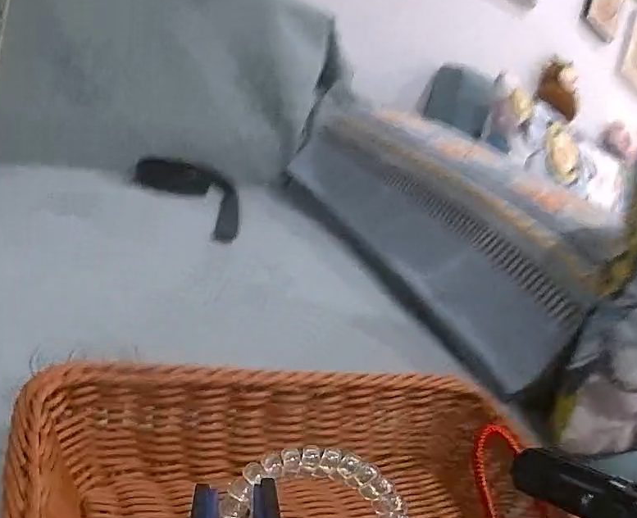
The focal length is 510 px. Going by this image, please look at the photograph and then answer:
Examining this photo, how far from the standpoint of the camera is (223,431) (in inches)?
10.05

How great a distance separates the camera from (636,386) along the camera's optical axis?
392mm

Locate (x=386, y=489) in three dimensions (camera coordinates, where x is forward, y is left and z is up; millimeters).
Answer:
(125, -20, -61)

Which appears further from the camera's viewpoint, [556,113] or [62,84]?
[556,113]

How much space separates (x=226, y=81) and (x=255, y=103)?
0.248 ft

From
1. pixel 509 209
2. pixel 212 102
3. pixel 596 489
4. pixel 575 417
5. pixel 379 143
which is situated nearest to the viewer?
pixel 596 489

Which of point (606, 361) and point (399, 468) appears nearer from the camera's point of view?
point (399, 468)

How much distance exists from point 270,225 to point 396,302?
24.4cm

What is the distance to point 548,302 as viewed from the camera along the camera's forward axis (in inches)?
20.45

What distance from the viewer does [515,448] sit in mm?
284

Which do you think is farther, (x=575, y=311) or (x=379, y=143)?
(x=379, y=143)

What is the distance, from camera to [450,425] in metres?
0.320

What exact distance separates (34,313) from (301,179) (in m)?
0.702

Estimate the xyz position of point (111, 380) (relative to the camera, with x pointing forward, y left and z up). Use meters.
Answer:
(0.225, 0.100, -0.057)

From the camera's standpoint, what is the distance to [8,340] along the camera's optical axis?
0.322 meters

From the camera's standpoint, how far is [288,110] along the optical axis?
3.442 ft

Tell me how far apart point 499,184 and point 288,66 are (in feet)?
1.852

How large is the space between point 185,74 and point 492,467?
898 millimetres

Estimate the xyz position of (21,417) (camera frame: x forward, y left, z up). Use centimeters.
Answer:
(17.8, 12.5, -6.3)

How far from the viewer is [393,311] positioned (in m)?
0.632

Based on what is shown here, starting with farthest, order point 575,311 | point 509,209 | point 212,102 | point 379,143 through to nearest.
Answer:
point 212,102, point 379,143, point 509,209, point 575,311

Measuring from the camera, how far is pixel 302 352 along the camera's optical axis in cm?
44.3

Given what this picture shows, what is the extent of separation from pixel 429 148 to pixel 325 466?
2.437ft
